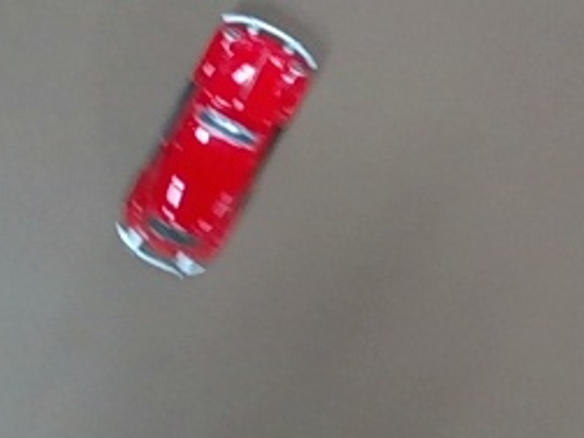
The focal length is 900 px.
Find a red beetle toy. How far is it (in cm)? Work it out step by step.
Pixel: (256, 70)
Edges: (153, 265), (279, 28)
Size in pixels = √((279 - 153)² + (265 - 28)²) = 268 px
Real size ≈ 12.2 cm
Depth = focal length × real size / size in pixels = 900 × 12.2 / 268 = 41.0 cm
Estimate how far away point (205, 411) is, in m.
0.430
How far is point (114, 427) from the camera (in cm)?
42.9
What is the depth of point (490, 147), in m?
0.409
